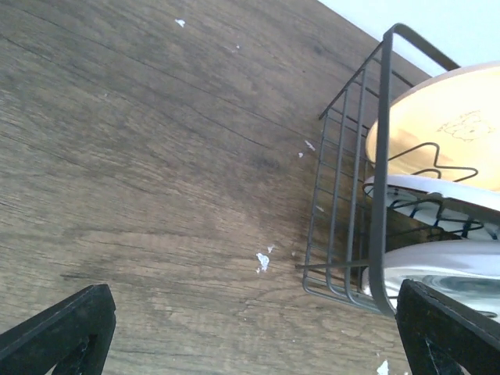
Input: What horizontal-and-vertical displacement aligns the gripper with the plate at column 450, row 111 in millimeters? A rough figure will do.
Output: Move 174 mm right and 22 mm up to align with the plate at column 450, row 111.
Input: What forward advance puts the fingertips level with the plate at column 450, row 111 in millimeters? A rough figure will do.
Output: Something like 202 mm.
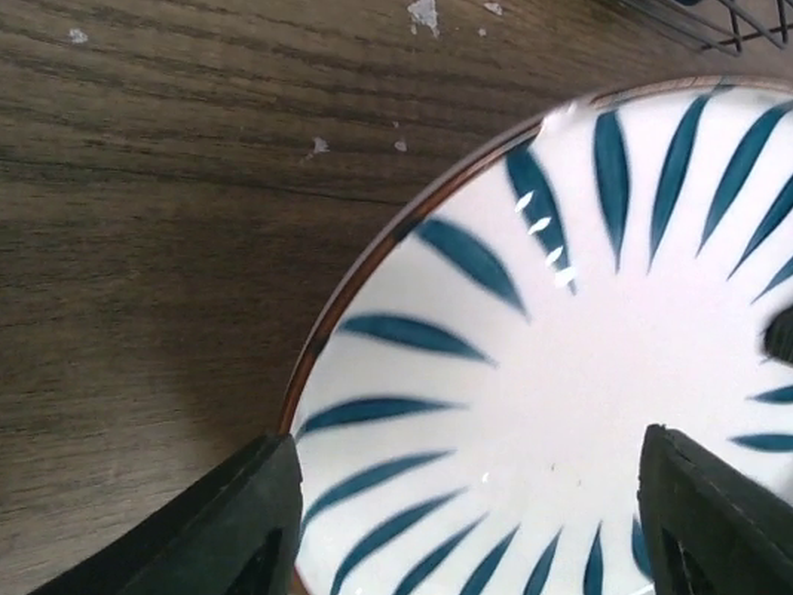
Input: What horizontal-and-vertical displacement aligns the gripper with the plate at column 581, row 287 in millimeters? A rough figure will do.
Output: Move 29 mm right and 0 mm up to align with the plate.
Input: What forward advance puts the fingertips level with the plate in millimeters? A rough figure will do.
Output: Something like 62 mm.
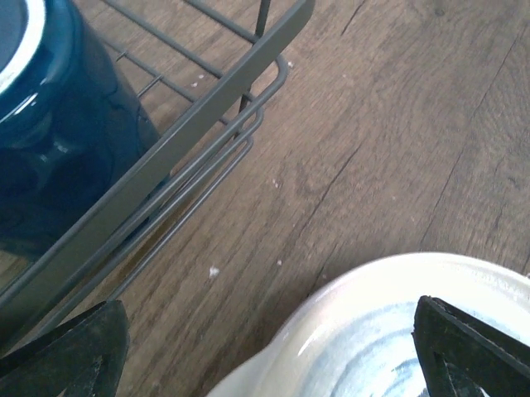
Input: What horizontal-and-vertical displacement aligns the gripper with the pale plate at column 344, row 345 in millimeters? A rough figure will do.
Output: Move 35 mm right and 52 mm down to align with the pale plate.
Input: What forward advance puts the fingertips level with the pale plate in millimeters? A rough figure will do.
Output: Something like 36 mm.
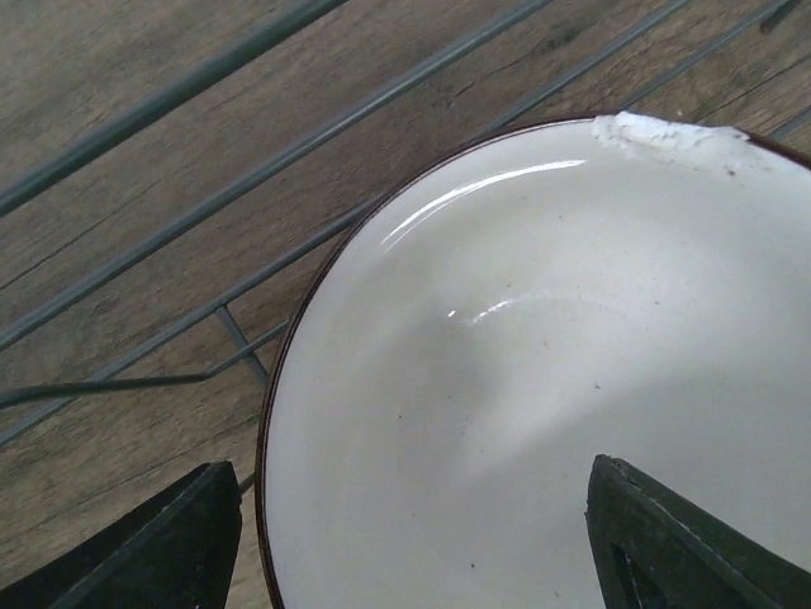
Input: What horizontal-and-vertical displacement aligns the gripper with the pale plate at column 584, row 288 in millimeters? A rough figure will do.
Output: Move 39 mm right and 28 mm up to align with the pale plate.
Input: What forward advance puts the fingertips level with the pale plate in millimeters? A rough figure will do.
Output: Something like 32 mm.
